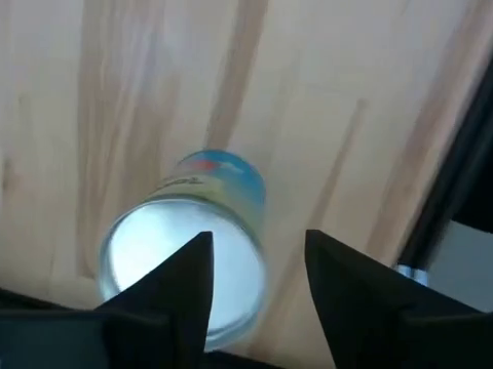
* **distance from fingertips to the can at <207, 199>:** 3.2 centimetres
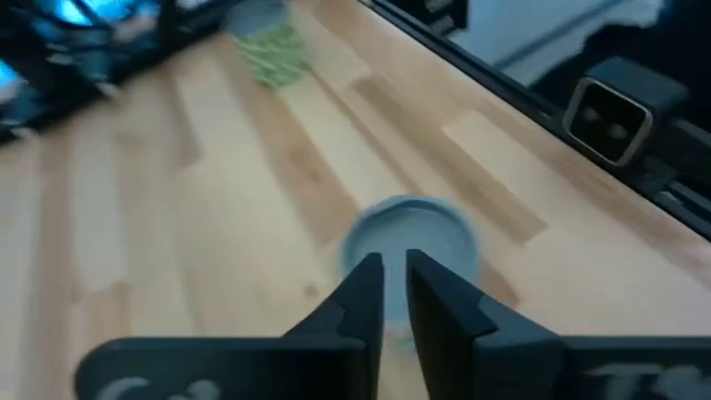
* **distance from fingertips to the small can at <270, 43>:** 29.1 centimetres
